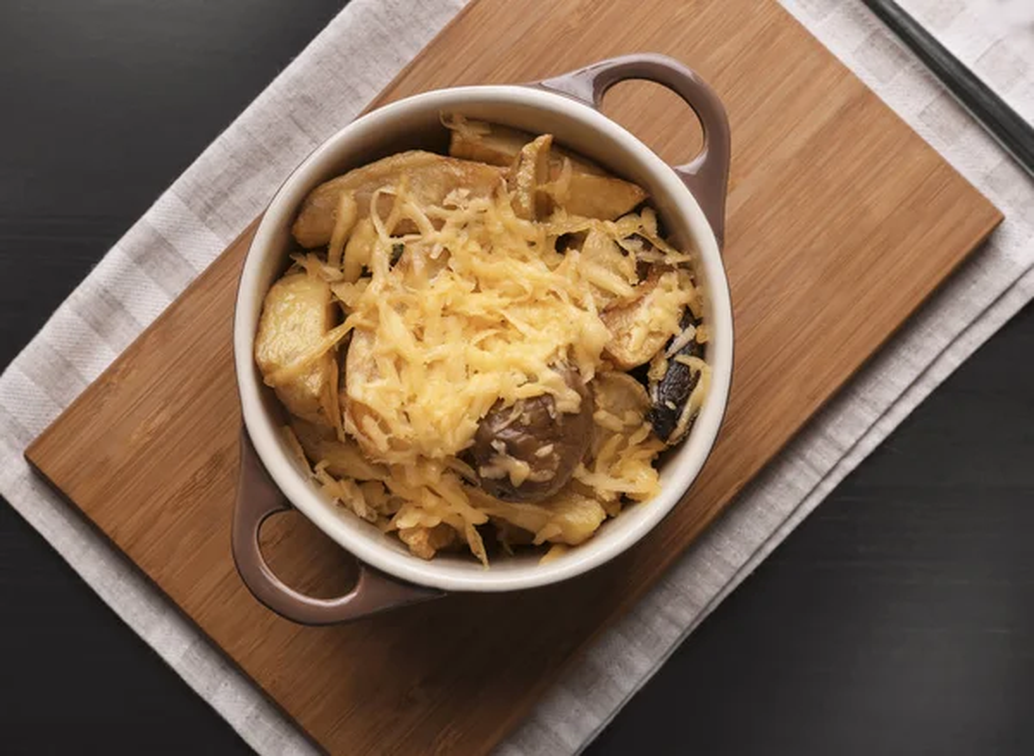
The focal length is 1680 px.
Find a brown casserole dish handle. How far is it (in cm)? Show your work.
Pixel: (285, 594)
Edges: (235, 507), (374, 613)
Span in the image = sqrt((374 - 235)^2 + (613 - 507)^2) = 175 px
True span ≈ 5.0 cm
Distance = focal length * true span / span in the image = 1680 * 5.0 / 175 = 48.0 cm
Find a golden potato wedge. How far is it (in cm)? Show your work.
Pixel: (390, 174)
Edges: (295, 219), (498, 167)
Span in the image = sqrt((498 - 295)^2 + (219 - 167)^2) = 210 px
True span ≈ 6.1 cm
Distance = focal length * true span / span in the image = 1680 * 6.1 / 210 = 48.8 cm
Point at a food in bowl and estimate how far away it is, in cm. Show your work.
Pixel: (483, 343)
Edges: (266, 298), (707, 388)
Span in the image = sqrt((707 - 266)^2 + (388 - 298)^2) = 450 px
True span ≈ 12.9 cm
Distance = focal length * true span / span in the image = 1680 * 12.9 / 450 = 48.2 cm
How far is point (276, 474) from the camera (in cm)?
47.6
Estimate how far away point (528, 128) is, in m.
0.499
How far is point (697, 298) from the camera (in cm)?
49.1
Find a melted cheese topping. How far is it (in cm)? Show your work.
Pixel: (474, 359)
Edges: (388, 527), (557, 214)
Span in the image = sqrt((557 - 388)^2 + (527 - 214)^2) = 356 px
True span ≈ 10.2 cm
Distance = focal length * true span / span in the image = 1680 * 10.2 / 356 = 48.1 cm
